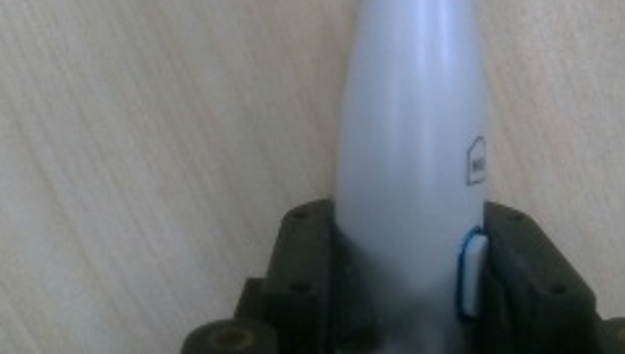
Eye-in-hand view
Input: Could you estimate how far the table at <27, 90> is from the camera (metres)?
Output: 0.117 m
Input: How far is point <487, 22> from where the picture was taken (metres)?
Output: 0.107 m
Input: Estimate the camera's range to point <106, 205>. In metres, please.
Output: 0.121 m
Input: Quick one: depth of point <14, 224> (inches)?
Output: 4.9 in
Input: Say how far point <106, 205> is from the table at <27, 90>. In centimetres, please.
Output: 2.7 cm
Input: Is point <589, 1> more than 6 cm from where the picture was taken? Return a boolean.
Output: true
